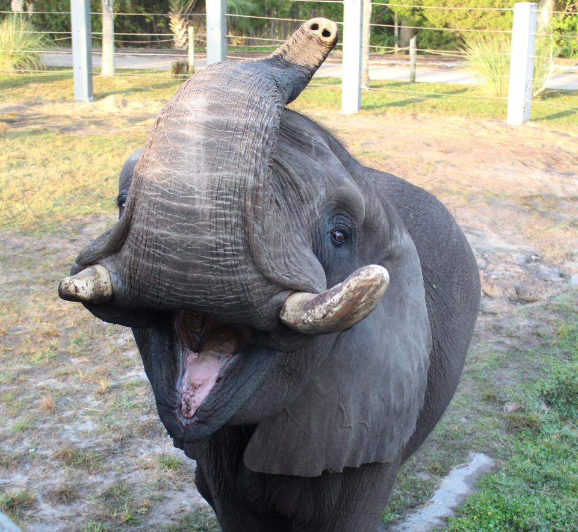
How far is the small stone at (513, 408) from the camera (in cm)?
506.6
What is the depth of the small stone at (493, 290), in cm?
685.9
